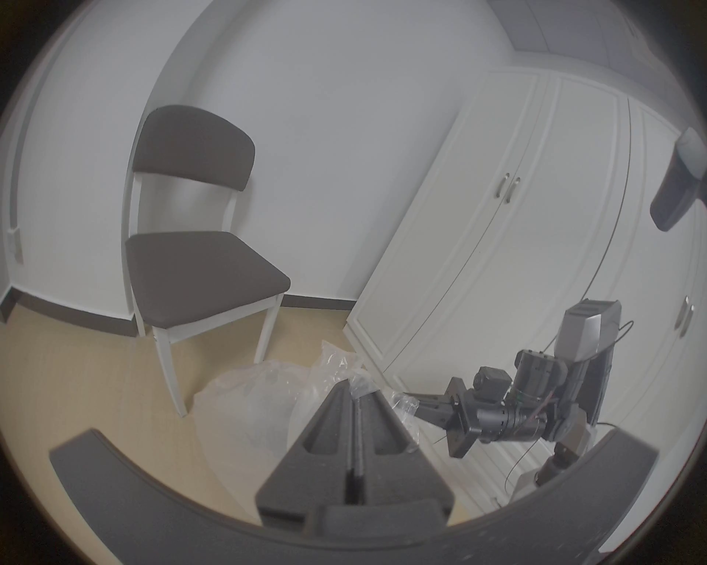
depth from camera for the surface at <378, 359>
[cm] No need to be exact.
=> The surface at <378, 359> sits about 91 cm away.
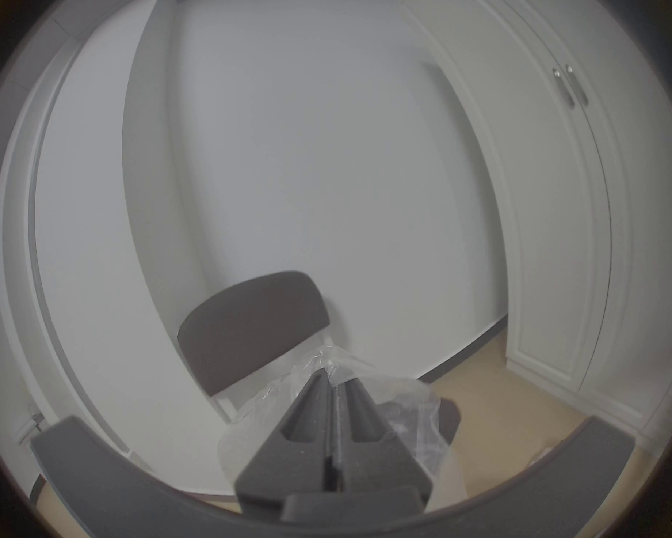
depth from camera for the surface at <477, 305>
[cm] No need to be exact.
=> The surface at <477, 305> sits about 85 cm away.
